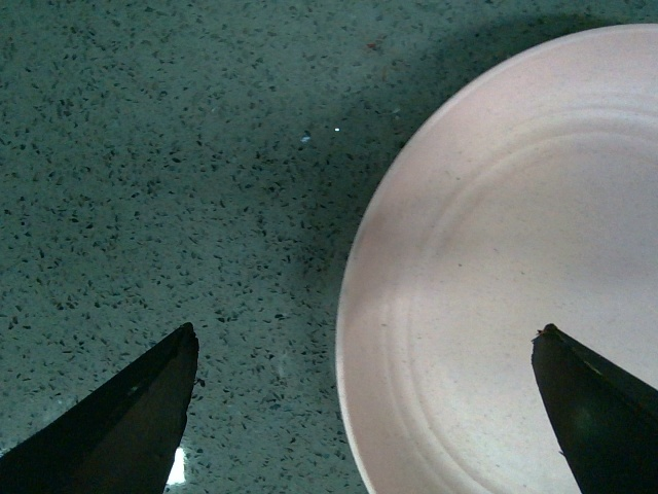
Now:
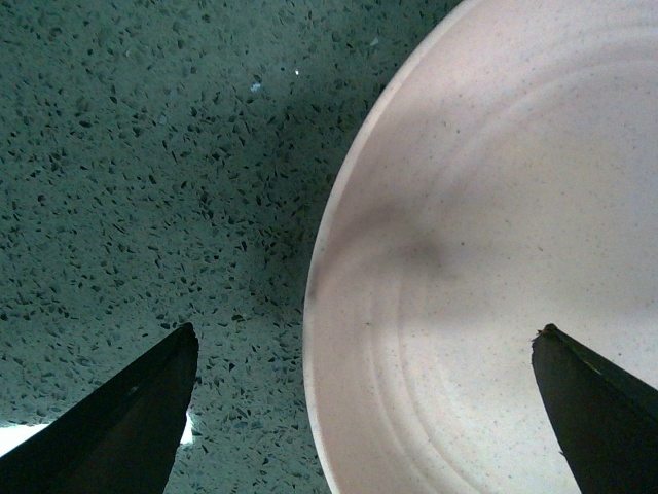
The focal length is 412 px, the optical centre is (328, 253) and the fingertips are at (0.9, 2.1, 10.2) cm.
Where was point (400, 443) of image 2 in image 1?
[406, 427]
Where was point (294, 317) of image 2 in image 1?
[324, 318]
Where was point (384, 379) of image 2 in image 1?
[394, 372]
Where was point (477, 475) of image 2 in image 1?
[470, 462]
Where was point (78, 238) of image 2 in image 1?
[161, 245]
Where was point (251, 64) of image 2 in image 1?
[303, 122]
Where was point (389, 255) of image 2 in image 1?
[402, 272]
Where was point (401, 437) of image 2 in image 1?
[407, 423]
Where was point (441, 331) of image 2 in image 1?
[442, 336]
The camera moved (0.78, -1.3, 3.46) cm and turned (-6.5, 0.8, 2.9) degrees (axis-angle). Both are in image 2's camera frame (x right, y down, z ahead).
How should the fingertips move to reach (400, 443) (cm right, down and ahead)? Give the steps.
In image 1: (406, 427)
Lens distortion: small
With the camera's turn undone = (406, 427) rotated by (6.5, -0.8, -2.9) degrees = (404, 370)
Shift in y = 370 - 443 = -73 px
Pixels from centre = 370 - 253 = 117 px
Depth = (focal length × move down - pixels from centre × move ahead) / shift = (412 × (-1.3) - 117 × 3.46) / (-73) = (-535.6 - 404.82) / (-73) = -940.42 / (-73) = 12.9 cm
Right of the camera = (x - centre x) × depth / focal length = (400 - 328) × 12.9 / 412 = 2.3 cm
Down from the camera = (y - centre y) × depth / focal length = (443 - 253) × 12.9 / 412 = 5.9 cm
From the fingertips = (right, down, depth) - fingertips = (2.3, 5.9, 12.9) - (0.9, 2.1, 10.2) = (1.4, 3.8, 2.7) cm
Between the fingers? no
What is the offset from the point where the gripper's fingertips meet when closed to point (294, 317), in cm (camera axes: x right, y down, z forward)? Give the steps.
In image 1: (324, 318)
Lens distortion: small
With the camera's turn undone = (324, 318) rotated by (6.5, -0.8, -2.9) degrees = (320, 271)
Shift in y = 271 - 317 = -46 px
Pixels from centre = 271 - 253 = 18 px
Depth = (focal length × move down - pixels from centre × move ahead) / shift = (412 × (-1.3) - 18 × 3.46) / (-46) = (-535.6 - 62.28) / (-46) = -597.88 / (-46) = 13.0 cm
Right of the camera = (x - centre x) × depth / focal length = (294 - 328) × 13.0 / 412 = -1.1 cm
Down from the camera = (y - centre y) × depth / focal length = (317 - 253) × 13.0 / 412 = 2.0 cm
From the fingertips = (right, down, depth) - fingertips = (-1.1, 2.0, 13.0) - (0.9, 2.1, 10.2) = (-2.0, -0.1, 2.8) cm
Between the fingers? no
